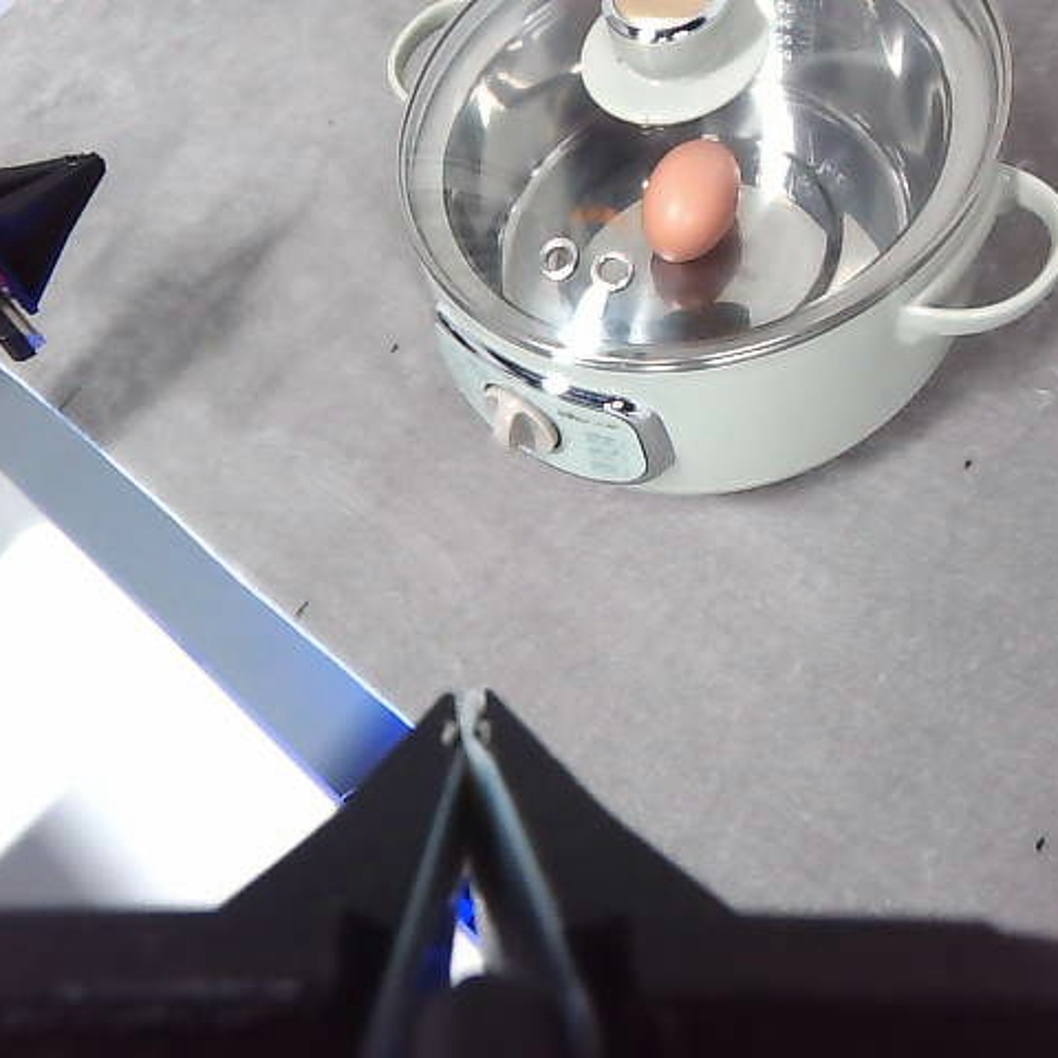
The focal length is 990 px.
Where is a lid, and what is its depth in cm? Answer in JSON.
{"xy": [865, 131], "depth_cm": 44.8}
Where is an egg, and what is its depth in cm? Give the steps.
Pixel: (695, 186)
Opposite edges: (691, 142), (691, 258)
Apparent size = 258 − 142 = 116 px
Actual size ≈ 5.2 cm
Depth = focal length × actual size ÷ apparent size = 990 × 5.2 ÷ 116 = 44.4 cm
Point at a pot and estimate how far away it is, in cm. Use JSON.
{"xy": [724, 373], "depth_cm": 36.4}
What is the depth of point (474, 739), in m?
0.114
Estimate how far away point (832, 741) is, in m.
0.428
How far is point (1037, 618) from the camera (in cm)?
42.4
